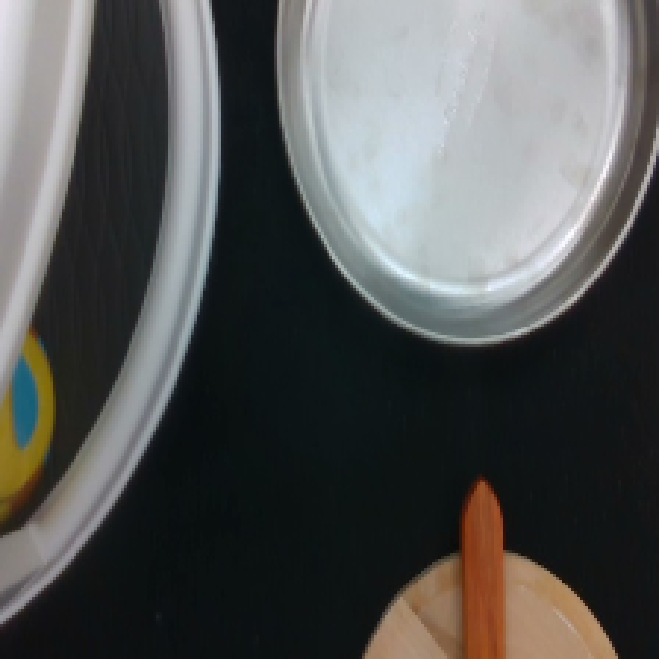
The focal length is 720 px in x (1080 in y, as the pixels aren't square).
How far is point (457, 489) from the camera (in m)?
0.317
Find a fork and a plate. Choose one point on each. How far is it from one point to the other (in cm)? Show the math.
Fork: at (483, 566), depth ≈ 30.8 cm
Plate: at (472, 154), depth ≈ 32.0 cm
Difference in the image plane ≈ 11.9 cm
Depth difference = 32.0 - 30.8 = 1.2 cm
Distance = sqrt(difference in the image plane^2 + depth difference^2) = sqrt(11.9^2 + 1.2^2) = 12.0 cm
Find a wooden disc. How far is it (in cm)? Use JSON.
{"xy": [545, 619], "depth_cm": 31.4}
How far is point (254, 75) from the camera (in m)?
0.321
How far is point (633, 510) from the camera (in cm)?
31.7
